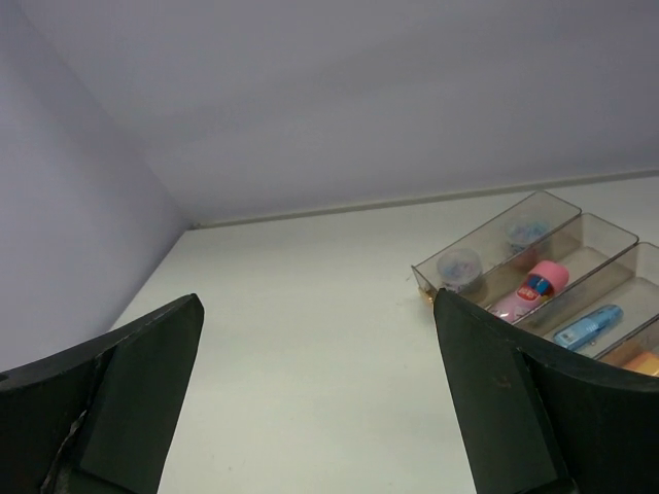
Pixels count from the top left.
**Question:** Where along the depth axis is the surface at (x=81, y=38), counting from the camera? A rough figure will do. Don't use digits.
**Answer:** Seventy-nine centimetres.

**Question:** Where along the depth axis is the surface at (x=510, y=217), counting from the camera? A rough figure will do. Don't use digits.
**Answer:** Fifty-eight centimetres.

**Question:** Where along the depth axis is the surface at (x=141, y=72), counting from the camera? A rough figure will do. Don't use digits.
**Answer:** Eighty-one centimetres.

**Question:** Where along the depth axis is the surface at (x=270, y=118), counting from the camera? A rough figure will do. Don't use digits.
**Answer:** Seventy-nine centimetres.

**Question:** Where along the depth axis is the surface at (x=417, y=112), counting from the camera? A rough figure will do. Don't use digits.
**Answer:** Sixty-nine centimetres.

